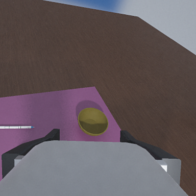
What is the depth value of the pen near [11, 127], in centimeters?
Around 38.4 centimeters
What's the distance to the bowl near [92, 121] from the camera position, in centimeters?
Around 49.9 centimeters
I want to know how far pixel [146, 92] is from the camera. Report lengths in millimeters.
Around 2038 millimeters
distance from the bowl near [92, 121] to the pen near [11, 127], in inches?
Around 10.6 inches
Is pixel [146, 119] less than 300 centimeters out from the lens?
Yes
